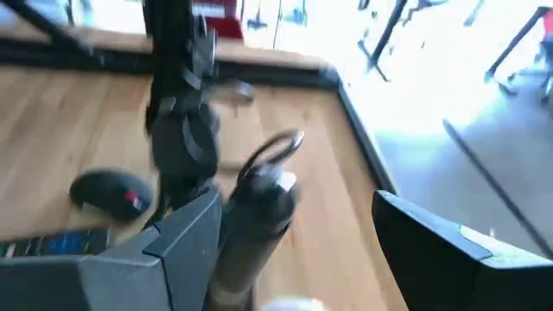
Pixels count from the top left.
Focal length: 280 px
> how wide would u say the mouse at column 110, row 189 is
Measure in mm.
57 millimetres
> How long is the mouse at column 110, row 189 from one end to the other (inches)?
4.2 inches
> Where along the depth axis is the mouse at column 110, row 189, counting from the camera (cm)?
36.3 centimetres
